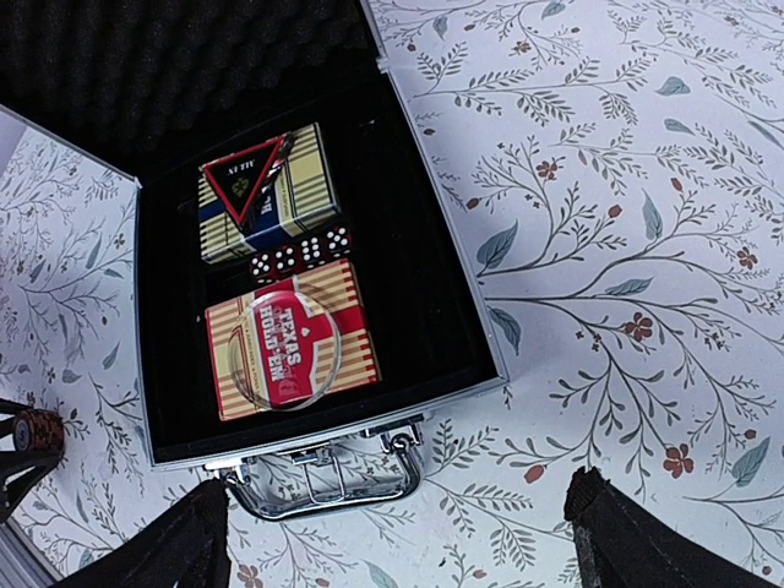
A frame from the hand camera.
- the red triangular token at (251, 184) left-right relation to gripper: left
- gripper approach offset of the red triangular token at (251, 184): 17.1 cm
